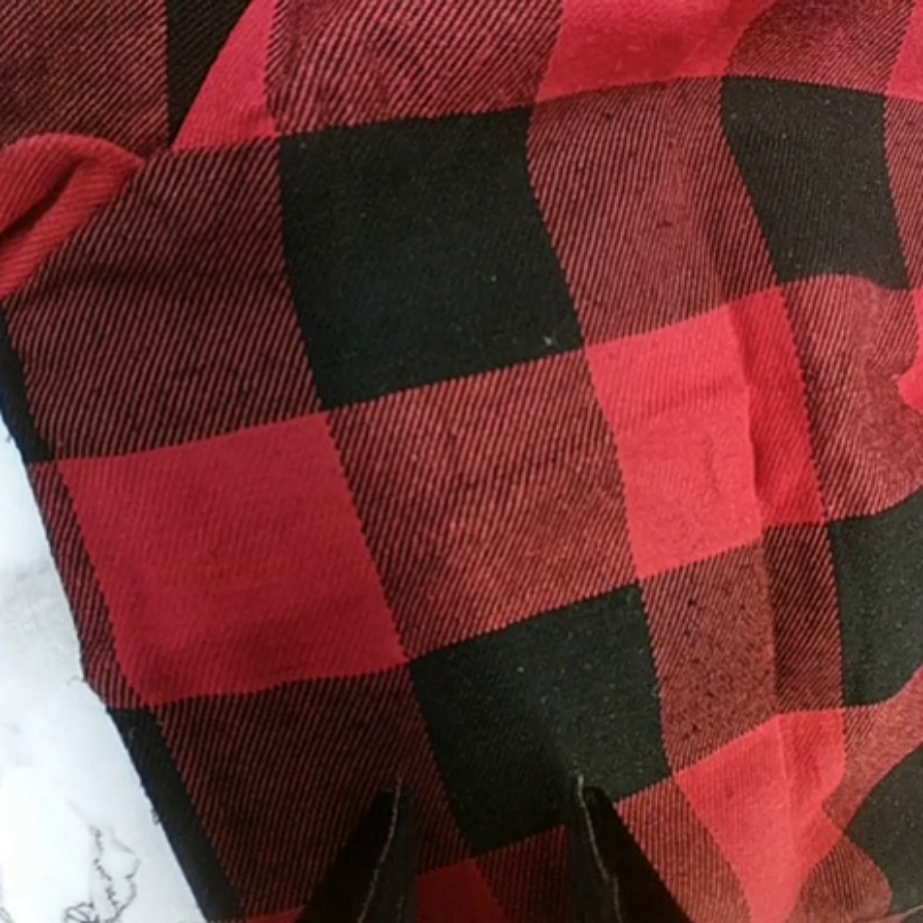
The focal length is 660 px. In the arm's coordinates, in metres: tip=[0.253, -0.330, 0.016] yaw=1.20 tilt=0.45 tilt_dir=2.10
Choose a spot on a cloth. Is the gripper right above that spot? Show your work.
Cloth: pixel (532, 396)
Going straight down, the gripper lands at: (485, 809)
Error right in the image ≈ 0.008 m
Error up in the image ≈ 0.064 m
Image right, in the arm's axes = (cos(yaw), sin(yaw)) = (cos(1.20), sin(1.20)) = (0.362, 0.932)
Image up, in the arm's axes = (-sin(yaw), cos(yaw)) = (-0.932, 0.362)
Move = error right * image right + error up * image up = 0.008 * (0.362, 0.932) + 0.064 * (-0.932, 0.362) = (-0.057, 0.031) m
New position = tip + move = (0.253, -0.330) + (-0.057, 0.031) = (0.196, -0.299) m
Distance to move = sqrt((-0.057)^2 + 0.031^2) = 0.065 m
Lined up (within 0.02 m)? 0.065 >= 0.02, so no
